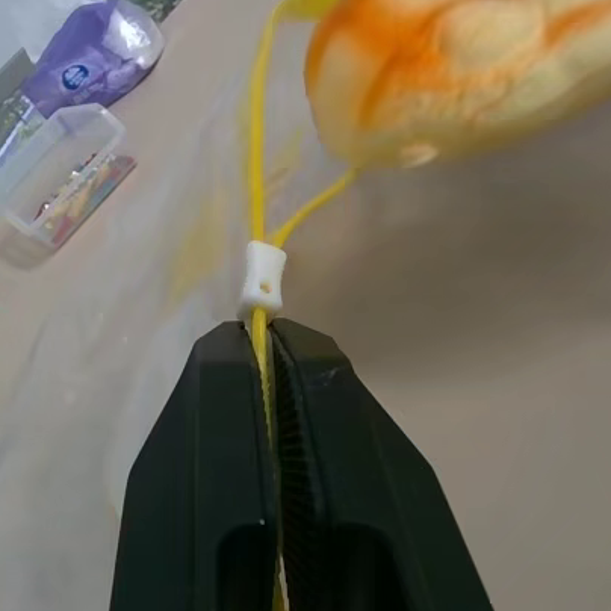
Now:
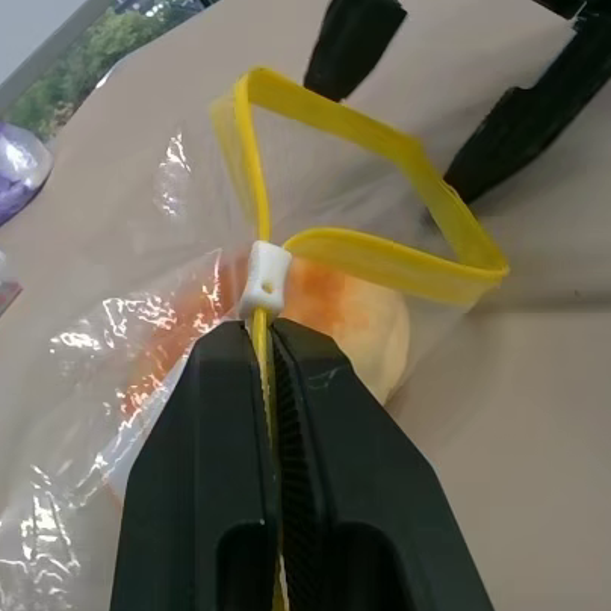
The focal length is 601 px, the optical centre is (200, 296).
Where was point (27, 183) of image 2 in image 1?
[140, 62]
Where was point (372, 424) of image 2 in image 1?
on the gripper
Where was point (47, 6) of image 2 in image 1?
out of view
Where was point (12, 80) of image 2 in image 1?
out of view
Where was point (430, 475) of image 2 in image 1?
on the gripper
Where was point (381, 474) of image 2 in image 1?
on the gripper
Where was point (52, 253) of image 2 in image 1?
[170, 128]
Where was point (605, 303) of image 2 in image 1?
out of view
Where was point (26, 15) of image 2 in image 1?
out of view
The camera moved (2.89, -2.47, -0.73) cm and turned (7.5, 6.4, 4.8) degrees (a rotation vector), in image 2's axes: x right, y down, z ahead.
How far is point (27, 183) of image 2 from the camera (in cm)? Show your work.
In image 1: (140, 62)
Lens distortion: small
Without the rotation = (140, 62) rotated by (-7.5, -6.4, -4.8) degrees = (59, 154)
Parallax in x = 59 - 27 = 32 px
Pixels from centre = 59 - 200 = -141 px
Depth = (focal length * move right - pixels from centre * move ahead) / parallax = (601 * 2.89 - (-141) * (-0.73)) / 32 = (1736.89 - 102.93) / 32 = 1633.96 / 32 = 51.1 cm
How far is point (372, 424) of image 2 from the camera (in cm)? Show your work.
In image 1: it moves with the camera, so can't triangulate
Depth by eye: about 7.0 cm
